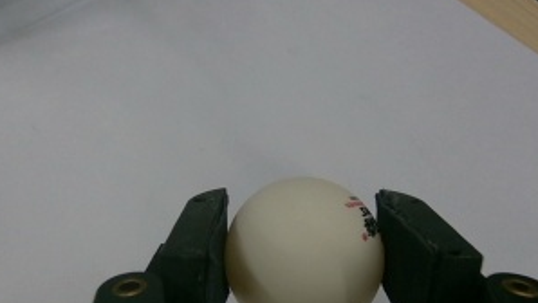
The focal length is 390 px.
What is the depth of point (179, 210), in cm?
19.8
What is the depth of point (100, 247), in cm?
18.5
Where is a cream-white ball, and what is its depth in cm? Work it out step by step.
Position in the image: (306, 255)
Opposite edges: (235, 292), (366, 226)
Size in pixels = sqrt((366 - 235)^2 + (292 - 226)^2) = 147 px
True size: about 3.4 cm
Distance from the camera = focal length * true size / size in pixels = 390 * 3.4 / 147 = 9.0 cm
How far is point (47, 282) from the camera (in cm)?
17.6
